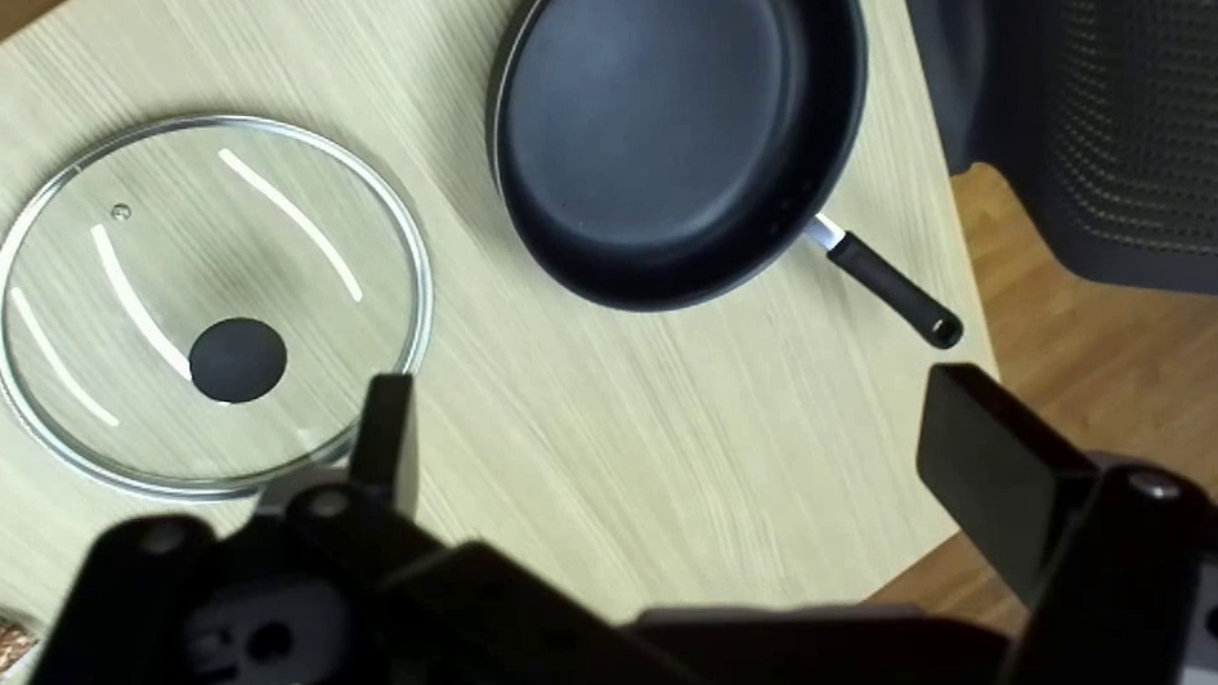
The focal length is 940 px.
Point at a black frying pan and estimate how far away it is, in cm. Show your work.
Location: (681, 67)
Edges: (512, 218), (860, 106)
Size in pixels = √((860 - 512)² + (218 - 106)²) = 366 px
Real size ≈ 26.6 cm
Distance = focal length · real size / size in pixels = 940 · 26.6 / 366 = 68.3 cm
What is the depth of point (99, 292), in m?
0.58
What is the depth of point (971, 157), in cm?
117.4
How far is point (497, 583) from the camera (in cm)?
9.4
